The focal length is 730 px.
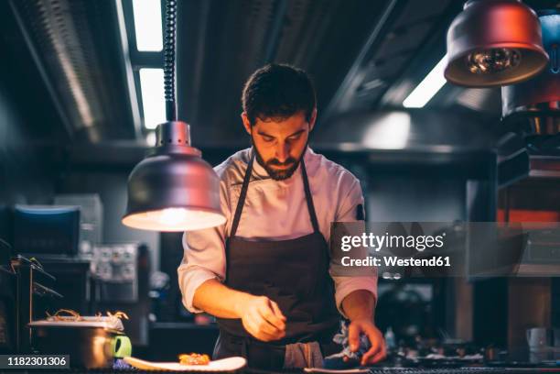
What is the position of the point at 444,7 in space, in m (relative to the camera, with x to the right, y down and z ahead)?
(1.02, -1.11, 4.55)

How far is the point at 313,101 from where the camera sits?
200 cm

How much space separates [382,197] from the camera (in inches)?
329

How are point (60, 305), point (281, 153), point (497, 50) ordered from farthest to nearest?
point (60, 305) → point (497, 50) → point (281, 153)

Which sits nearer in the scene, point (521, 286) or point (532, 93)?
point (532, 93)

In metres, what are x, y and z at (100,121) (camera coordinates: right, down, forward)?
(-1.83, -0.67, 7.46)

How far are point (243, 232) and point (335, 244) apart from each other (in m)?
0.27

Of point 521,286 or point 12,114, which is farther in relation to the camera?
point 12,114

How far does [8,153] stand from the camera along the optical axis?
5.61 metres

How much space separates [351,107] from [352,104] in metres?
0.13

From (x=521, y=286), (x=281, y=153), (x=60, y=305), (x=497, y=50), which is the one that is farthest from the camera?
(x=60, y=305)

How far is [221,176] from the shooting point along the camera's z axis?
7.09ft

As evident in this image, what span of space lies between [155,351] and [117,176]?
6.89ft

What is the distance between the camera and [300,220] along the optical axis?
85.1 inches

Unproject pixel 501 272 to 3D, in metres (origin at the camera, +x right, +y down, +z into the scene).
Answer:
(1.21, 0.47, 4.00)

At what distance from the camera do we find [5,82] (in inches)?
212

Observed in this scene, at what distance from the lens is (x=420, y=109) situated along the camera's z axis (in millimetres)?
7531

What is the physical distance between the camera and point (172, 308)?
7.73 m

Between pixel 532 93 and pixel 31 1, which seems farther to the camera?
pixel 31 1

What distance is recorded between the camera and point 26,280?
1906 mm

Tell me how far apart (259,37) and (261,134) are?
109 inches

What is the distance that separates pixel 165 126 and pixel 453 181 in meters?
7.10

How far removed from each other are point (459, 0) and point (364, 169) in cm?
344
